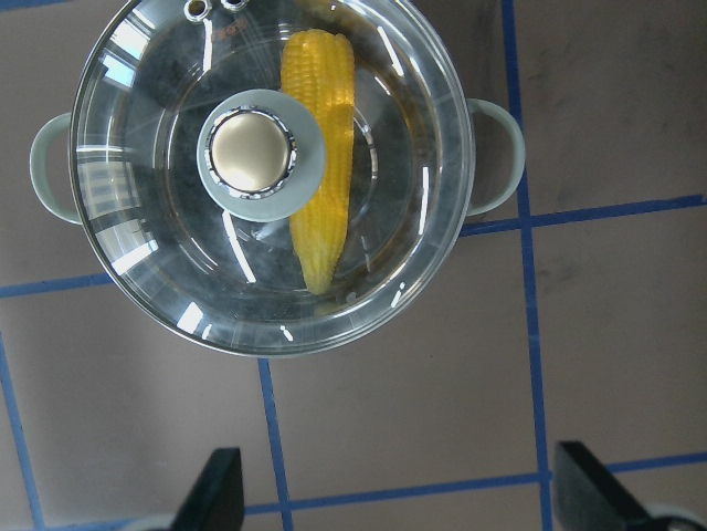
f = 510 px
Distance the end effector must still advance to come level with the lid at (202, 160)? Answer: 115 millimeters
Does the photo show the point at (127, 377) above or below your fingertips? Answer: above
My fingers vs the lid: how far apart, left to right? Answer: left by 92 millimeters
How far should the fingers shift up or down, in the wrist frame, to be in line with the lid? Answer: up by 103 millimeters
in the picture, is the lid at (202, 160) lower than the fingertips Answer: no
